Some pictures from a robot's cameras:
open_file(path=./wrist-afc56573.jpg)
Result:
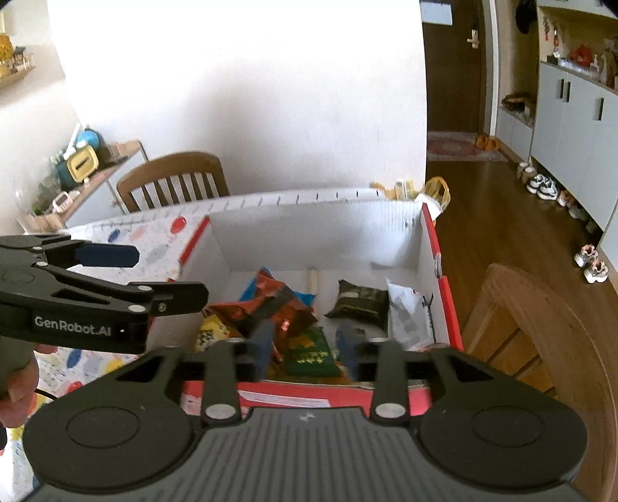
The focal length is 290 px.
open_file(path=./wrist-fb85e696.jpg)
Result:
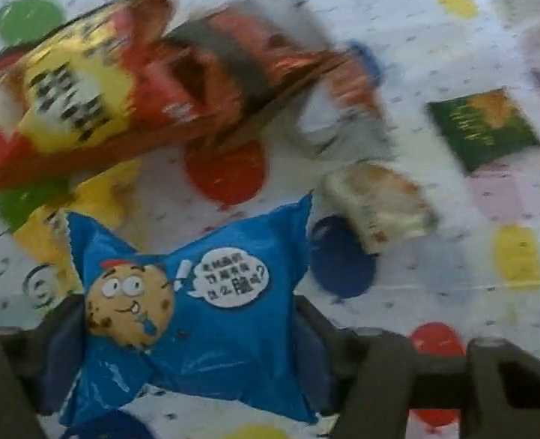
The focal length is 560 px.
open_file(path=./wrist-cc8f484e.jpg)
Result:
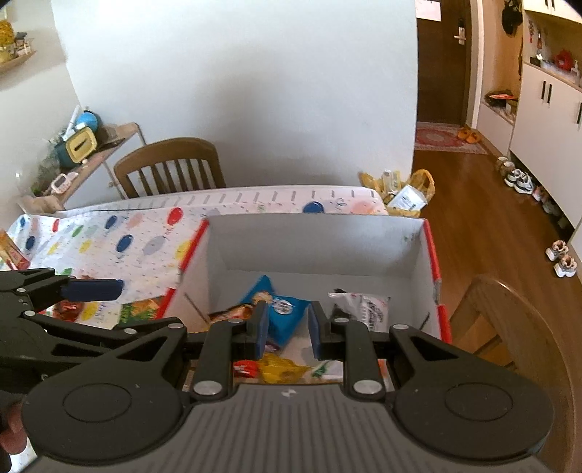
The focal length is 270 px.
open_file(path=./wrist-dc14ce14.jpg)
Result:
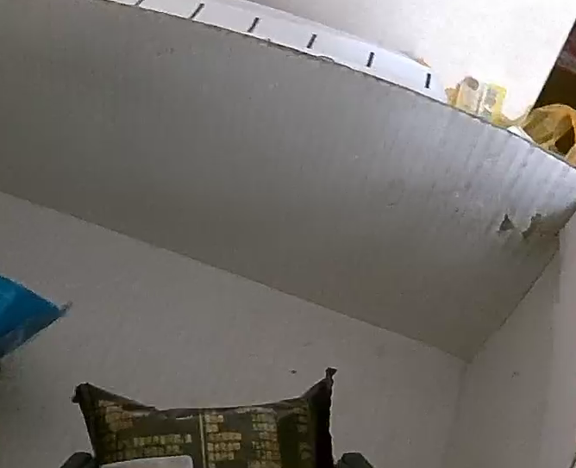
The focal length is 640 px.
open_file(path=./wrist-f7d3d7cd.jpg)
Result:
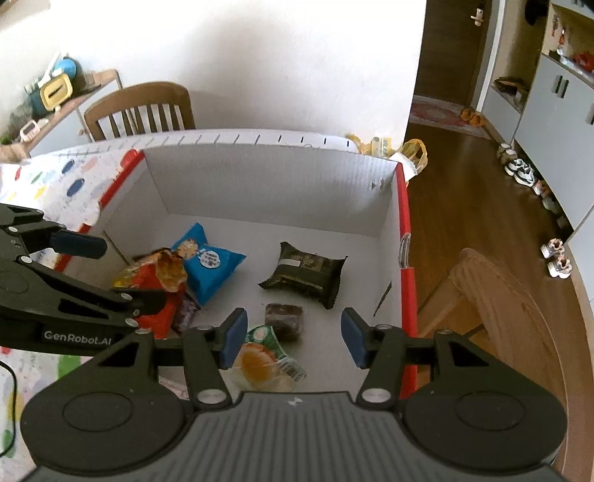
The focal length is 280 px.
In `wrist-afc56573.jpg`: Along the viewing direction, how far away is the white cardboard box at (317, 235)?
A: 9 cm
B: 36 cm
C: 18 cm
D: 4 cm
B: 36 cm

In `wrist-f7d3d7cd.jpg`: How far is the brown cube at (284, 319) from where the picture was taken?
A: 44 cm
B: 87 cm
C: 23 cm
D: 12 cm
C: 23 cm

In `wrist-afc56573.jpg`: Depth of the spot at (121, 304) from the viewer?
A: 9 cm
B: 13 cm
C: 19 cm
A: 9 cm

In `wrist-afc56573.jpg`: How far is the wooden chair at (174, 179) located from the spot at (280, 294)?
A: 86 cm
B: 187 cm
A: 86 cm

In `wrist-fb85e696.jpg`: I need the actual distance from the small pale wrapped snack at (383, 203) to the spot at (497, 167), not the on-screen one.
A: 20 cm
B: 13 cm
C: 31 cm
B: 13 cm

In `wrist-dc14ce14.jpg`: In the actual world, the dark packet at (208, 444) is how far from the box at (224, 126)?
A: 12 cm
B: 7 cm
A: 12 cm

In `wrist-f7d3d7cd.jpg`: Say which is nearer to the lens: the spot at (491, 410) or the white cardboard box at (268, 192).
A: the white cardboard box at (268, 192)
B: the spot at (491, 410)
B: the spot at (491, 410)

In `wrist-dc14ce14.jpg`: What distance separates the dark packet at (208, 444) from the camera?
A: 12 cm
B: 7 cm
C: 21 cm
A: 12 cm

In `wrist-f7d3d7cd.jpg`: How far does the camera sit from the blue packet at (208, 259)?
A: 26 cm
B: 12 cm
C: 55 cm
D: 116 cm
A: 26 cm

